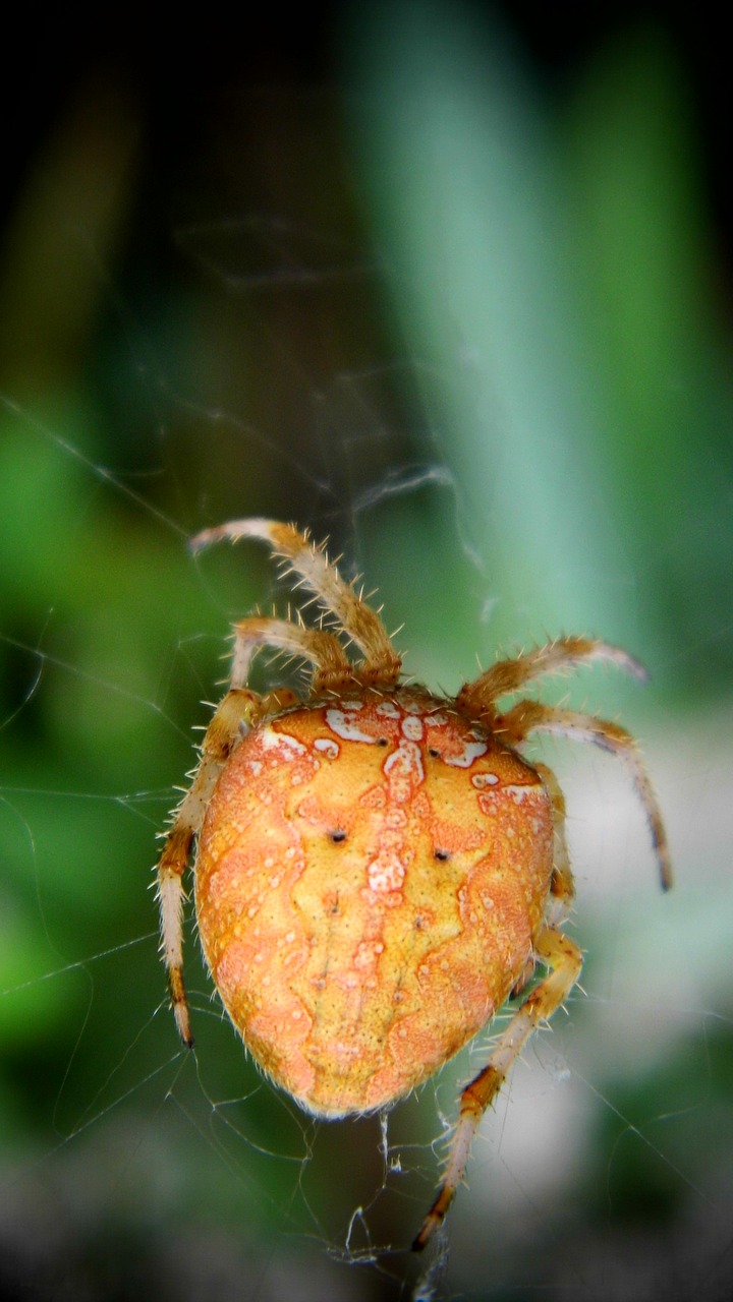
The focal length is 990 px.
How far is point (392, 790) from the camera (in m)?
0.028
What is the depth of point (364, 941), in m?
0.026
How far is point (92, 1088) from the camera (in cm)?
3.8
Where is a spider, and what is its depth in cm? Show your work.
Location: (377, 859)
Endpoints: (320, 545), (418, 1249)
Apparent size = √((418 − 320)² + (1249 − 545)²) = 711 px
Real size ≈ 2.0 cm
Distance from the camera = focal length × real size ÷ apparent size = 990 × 2.0 ÷ 711 = 2.8 cm
